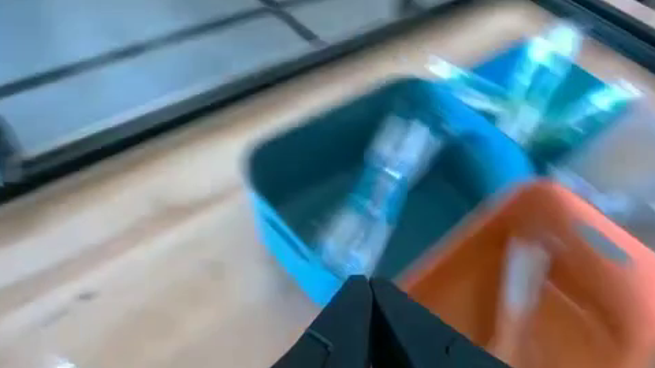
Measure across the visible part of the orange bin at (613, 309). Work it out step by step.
True size ≈ 15.6 cm
Opposite edges: (464, 224), (653, 363)
Size in pixels = √((653 - 464)² + (363 - 224)²) = 235 px
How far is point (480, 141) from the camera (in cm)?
37.9
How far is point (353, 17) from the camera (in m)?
2.18
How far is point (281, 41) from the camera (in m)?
1.96
